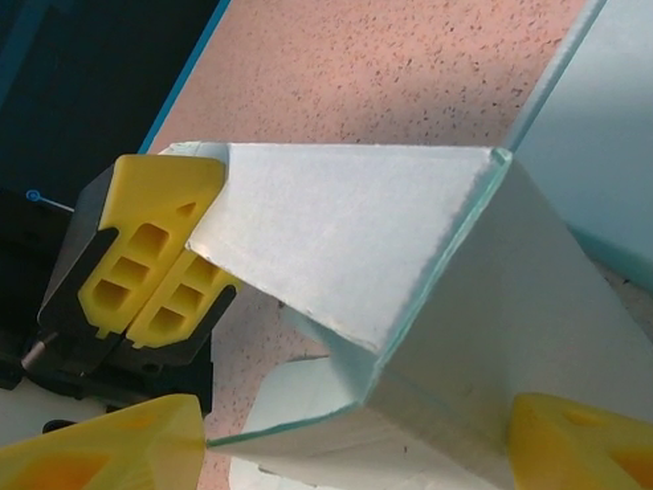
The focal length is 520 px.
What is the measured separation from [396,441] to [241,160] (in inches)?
4.01

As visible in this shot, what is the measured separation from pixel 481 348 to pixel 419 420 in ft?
0.050

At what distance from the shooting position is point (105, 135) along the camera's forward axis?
0.746 meters

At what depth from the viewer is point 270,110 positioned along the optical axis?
16.34 inches

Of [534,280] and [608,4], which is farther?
[608,4]

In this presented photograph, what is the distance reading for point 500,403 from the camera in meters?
0.089

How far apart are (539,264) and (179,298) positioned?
127 millimetres

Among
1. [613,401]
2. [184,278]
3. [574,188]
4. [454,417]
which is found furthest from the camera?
[184,278]

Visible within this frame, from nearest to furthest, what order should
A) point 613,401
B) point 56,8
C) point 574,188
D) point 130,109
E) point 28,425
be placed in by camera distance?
point 613,401
point 574,188
point 28,425
point 56,8
point 130,109

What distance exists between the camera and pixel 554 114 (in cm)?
14.5

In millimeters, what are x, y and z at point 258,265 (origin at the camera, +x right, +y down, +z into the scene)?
(-15, 5, 120)

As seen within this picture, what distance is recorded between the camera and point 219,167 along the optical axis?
0.547 feet

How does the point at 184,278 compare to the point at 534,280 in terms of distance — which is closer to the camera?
the point at 534,280

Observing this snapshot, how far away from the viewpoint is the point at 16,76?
672 millimetres

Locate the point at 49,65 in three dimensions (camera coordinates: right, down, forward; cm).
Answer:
(-36.2, -23.5, 67.9)

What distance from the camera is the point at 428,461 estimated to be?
0.093m

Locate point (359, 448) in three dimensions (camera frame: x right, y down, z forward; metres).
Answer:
(0.006, 0.038, 0.097)

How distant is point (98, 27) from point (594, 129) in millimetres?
706

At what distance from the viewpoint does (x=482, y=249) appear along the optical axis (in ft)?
0.262

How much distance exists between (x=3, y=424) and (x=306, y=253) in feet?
0.526

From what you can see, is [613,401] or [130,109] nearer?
[613,401]

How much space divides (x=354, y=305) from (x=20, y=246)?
16.0 centimetres

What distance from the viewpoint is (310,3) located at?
1.407ft
